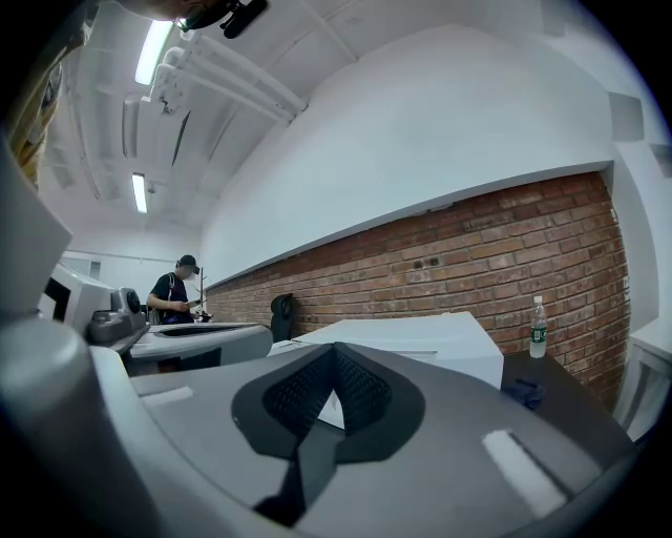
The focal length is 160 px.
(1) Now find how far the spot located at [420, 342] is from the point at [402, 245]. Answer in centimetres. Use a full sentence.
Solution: Taking depth into account, the point at [402, 245] and the spot located at [420, 342] are 54.3 cm apart.
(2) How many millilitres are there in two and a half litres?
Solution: There are 2,500 millilitres in two and a half litres.
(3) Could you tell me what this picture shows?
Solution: A fisheye view from a gripper shows a room with white walls and a band of red brick, pale grey and white equipment, and a person in a dark cap standing in the background.
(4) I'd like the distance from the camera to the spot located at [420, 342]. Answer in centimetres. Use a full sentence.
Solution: Seen from the camera, the spot located at [420, 342] lies at a depth of 26.9 cm.
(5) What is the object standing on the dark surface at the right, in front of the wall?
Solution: A clear plastic bottle with a green label
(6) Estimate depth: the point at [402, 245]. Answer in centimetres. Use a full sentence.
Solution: The point at [402, 245] lies at roughly 72.6 cm from the camera.
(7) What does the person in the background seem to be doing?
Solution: Looking at something in their hands
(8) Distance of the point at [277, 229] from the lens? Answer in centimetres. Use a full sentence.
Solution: The picture puts the point at [277, 229] at a depth of 112.5 cm.
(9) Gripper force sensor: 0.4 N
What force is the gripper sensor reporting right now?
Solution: The gripper force sensor reads 0.4 N.
